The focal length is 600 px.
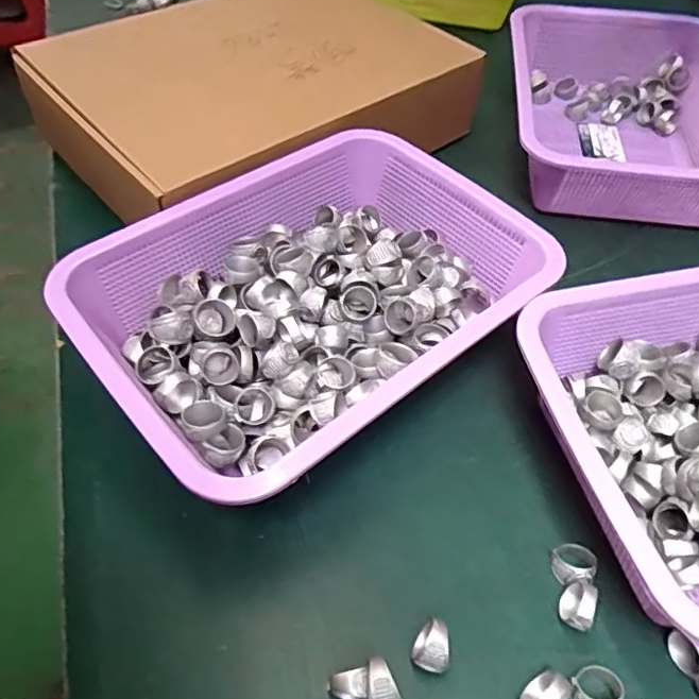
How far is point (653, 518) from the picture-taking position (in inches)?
14.37

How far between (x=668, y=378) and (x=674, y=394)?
11 mm

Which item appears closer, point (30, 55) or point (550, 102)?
point (30, 55)

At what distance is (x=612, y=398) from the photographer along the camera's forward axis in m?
0.41

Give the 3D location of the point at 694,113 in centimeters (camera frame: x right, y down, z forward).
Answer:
(37.2, -25.5, 65.1)

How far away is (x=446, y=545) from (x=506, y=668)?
72 millimetres

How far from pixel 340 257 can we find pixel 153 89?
26.9cm

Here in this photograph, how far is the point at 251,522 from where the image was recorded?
0.37 m

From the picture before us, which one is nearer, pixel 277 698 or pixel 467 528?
pixel 277 698

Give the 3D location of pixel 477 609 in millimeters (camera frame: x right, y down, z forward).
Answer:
(73, 149, 345)

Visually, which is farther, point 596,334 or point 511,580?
point 596,334

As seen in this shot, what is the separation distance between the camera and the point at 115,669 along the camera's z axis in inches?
12.70

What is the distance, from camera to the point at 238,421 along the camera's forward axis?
0.38m

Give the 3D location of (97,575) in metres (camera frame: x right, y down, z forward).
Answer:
(-0.149, 0.134, 0.357)

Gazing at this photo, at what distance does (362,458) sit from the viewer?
39.4 cm

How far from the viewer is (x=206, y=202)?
0.44m

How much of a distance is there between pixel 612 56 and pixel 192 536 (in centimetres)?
66.7

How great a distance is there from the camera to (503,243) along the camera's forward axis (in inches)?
17.92

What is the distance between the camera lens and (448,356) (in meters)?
0.36

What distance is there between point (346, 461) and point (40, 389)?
1.02 m

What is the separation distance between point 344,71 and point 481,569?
0.45 m

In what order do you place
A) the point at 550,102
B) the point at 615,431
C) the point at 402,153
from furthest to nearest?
the point at 550,102 > the point at 402,153 > the point at 615,431

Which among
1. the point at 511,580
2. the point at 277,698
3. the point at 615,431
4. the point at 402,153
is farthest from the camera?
the point at 402,153
